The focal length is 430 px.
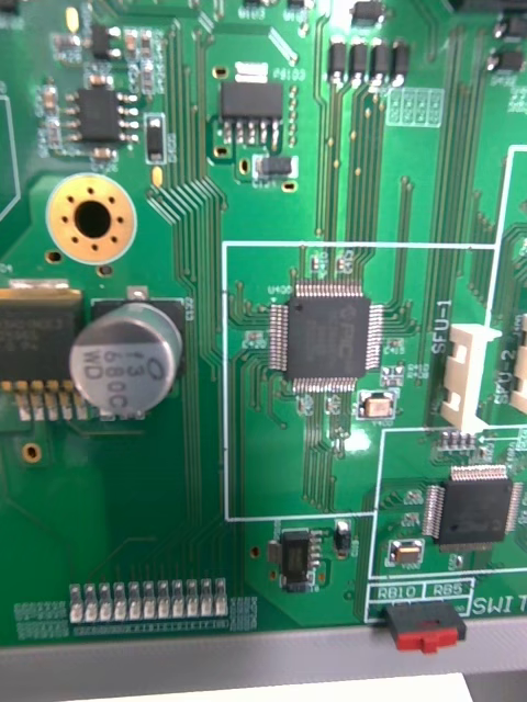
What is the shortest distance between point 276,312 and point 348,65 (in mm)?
28

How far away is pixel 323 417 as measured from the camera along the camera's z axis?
55 millimetres

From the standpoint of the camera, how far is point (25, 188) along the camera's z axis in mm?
46

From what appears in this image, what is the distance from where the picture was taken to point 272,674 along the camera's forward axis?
0.065m

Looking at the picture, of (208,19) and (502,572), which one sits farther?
(502,572)

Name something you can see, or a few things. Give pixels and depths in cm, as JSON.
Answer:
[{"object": "board", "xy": [221, 328], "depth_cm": 5.1}]

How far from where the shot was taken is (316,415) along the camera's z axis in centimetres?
5.5

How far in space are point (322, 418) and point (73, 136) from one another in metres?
0.043

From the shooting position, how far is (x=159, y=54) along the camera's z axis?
44 mm

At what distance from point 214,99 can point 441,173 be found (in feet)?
0.088

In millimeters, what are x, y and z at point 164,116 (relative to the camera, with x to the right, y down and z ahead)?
(-10, -25, 45)

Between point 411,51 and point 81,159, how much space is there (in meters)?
0.037

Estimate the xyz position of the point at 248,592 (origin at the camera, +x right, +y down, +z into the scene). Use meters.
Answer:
(-0.001, 0.034, 0.061)

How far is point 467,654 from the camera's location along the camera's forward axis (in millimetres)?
67

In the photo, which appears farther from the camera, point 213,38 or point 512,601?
point 512,601

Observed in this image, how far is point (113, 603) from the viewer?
0.197ft

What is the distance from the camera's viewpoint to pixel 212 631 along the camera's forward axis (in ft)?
0.205
